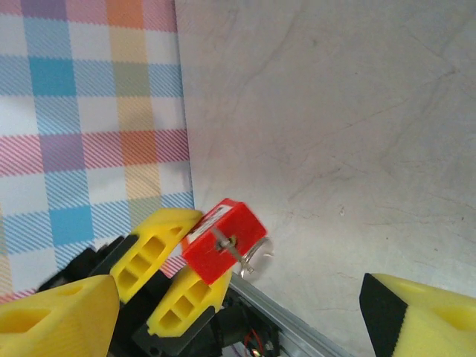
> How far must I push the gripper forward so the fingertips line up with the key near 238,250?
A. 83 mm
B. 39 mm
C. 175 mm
B
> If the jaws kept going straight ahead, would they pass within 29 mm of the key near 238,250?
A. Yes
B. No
A
